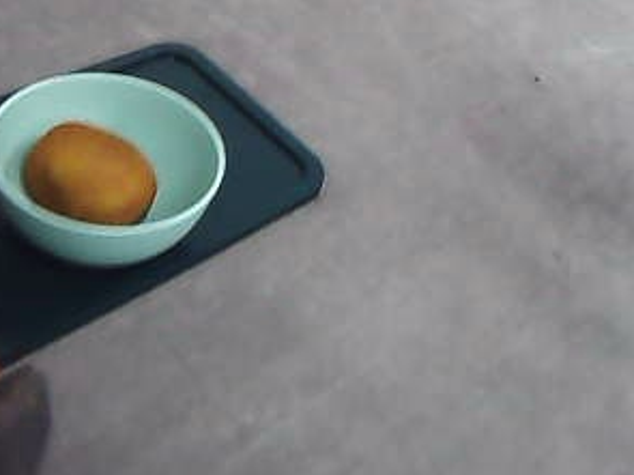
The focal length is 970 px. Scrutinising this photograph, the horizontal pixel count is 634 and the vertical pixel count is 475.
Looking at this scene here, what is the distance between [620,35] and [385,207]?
37.1 centimetres

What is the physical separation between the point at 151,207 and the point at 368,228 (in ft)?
0.450

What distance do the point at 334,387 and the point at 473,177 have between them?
217 mm

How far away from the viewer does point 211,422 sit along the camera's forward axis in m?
0.502

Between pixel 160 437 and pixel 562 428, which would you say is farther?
pixel 562 428

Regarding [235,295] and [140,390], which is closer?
[140,390]

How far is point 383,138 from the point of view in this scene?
2.250 ft

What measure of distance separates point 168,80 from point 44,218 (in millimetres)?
200

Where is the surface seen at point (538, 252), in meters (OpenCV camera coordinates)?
(0.148, 0.011, 0.644)

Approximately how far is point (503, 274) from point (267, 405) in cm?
18.9

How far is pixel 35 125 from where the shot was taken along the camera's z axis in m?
0.551

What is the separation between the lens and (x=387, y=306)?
58.0 centimetres

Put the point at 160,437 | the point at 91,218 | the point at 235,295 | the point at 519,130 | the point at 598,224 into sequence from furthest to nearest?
the point at 519,130, the point at 598,224, the point at 235,295, the point at 91,218, the point at 160,437

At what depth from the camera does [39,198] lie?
1.753ft

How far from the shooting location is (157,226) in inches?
19.85

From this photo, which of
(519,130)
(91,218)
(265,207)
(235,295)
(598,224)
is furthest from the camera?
(519,130)

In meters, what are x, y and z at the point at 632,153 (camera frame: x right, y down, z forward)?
(0.249, -0.065, 0.749)

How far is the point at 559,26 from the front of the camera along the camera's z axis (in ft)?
2.797

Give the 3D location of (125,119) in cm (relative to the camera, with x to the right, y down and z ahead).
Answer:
(-11.1, -6.9, 57.8)

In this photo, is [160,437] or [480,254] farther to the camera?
[480,254]

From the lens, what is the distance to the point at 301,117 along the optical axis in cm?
67.9

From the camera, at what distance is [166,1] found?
73.4 cm

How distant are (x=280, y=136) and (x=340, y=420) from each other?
210 mm
